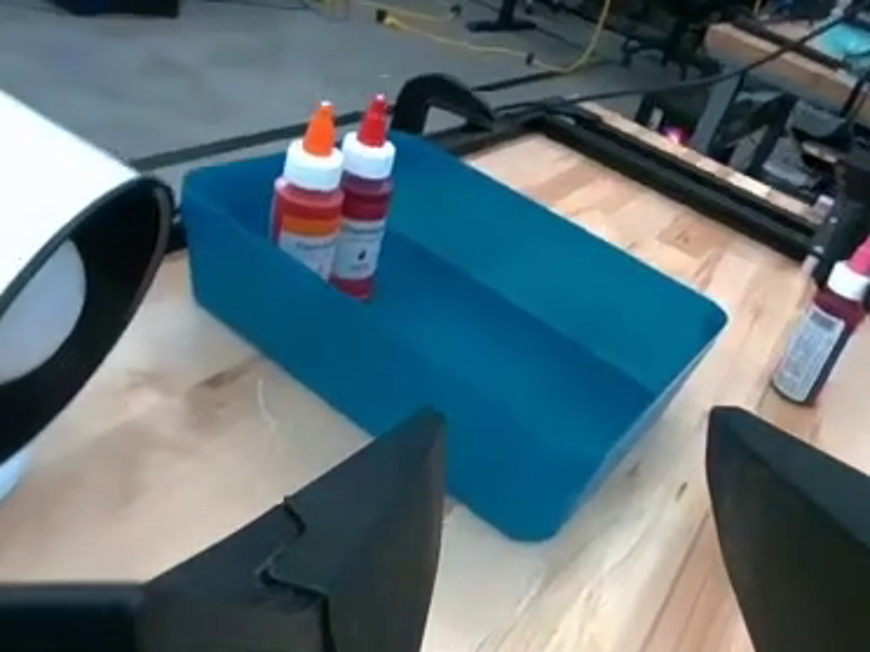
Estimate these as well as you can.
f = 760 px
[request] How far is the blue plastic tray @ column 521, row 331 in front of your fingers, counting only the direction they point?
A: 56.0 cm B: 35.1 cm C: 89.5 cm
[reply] B
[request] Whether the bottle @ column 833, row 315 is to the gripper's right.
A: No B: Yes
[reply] B
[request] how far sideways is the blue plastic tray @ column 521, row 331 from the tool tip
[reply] 0.7 cm to the left
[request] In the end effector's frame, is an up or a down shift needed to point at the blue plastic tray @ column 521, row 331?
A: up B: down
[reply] B
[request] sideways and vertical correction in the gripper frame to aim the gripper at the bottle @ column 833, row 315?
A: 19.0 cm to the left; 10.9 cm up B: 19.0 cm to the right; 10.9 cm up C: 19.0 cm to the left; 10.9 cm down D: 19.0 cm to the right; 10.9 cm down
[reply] D
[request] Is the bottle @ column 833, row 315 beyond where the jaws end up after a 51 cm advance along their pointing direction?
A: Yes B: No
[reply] B
